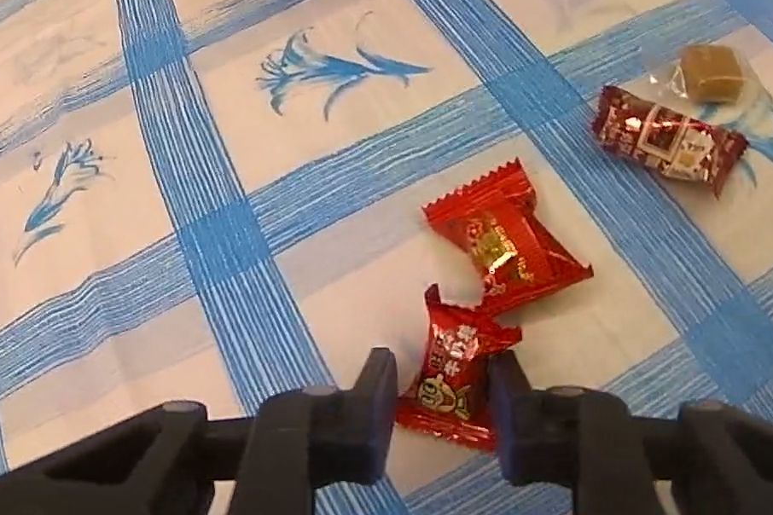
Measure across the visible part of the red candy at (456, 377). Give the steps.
Real size ≈ 3.4 cm
Edge pixels: (442, 436), (474, 310)
Size in the image = sqrt((474 - 442)^2 + (436 - 310)^2) = 130 px
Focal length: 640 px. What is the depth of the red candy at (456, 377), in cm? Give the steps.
Distance = focal length * real size / size in the image = 640 * 3.4 / 130 = 16.7 cm
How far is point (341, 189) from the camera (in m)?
0.208
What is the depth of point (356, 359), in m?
0.177
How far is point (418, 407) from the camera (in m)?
0.159
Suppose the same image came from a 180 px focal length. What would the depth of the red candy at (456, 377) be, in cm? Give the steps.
Distance = focal length * real size / size in the image = 180 * 3.4 / 130 = 4.7 cm
